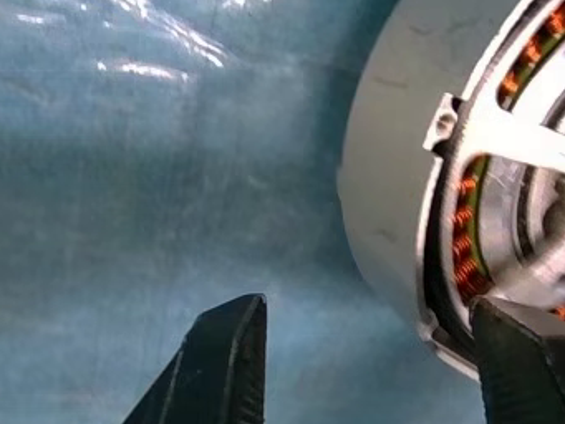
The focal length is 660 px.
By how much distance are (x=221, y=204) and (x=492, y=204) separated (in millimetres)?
50

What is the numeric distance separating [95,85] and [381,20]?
0.175 feet

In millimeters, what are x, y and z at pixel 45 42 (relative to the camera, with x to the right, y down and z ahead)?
(-36, -26, 102)

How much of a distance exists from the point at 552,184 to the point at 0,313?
10.3 cm

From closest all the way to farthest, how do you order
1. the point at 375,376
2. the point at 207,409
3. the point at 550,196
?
1. the point at 207,409
2. the point at 550,196
3. the point at 375,376

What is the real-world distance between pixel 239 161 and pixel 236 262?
23 millimetres

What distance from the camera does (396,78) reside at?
4.28 inches

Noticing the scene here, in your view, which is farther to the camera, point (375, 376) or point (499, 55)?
point (375, 376)

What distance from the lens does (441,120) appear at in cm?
9.5

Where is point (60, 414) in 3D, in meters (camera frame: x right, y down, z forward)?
(-0.046, 0.043, 0.134)

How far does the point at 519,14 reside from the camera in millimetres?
93

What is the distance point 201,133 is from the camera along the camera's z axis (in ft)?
0.392

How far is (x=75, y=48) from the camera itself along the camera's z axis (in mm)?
104

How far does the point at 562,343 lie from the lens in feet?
0.249

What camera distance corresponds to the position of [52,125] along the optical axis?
0.354ft

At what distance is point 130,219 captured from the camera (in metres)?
0.121

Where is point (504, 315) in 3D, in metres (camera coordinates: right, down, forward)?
(0.030, 0.014, 0.086)

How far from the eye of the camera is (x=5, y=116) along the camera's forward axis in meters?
0.104

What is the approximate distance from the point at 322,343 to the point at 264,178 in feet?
0.159

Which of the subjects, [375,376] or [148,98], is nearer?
[148,98]

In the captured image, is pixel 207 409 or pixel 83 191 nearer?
pixel 207 409

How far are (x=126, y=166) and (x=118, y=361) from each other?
4.4cm

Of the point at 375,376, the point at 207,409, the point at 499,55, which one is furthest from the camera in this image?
the point at 375,376
